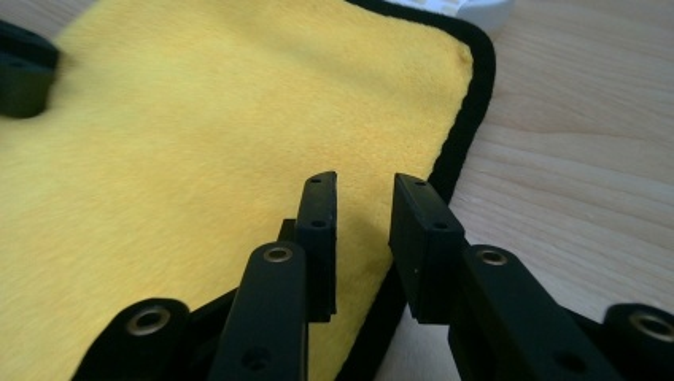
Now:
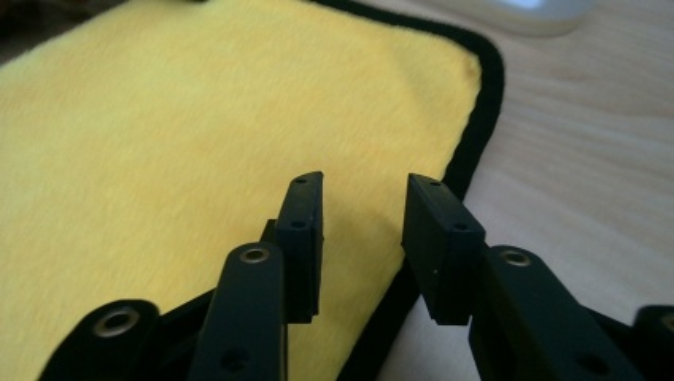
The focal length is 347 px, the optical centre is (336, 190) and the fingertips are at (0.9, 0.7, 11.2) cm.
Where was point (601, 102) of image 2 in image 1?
[517, 120]
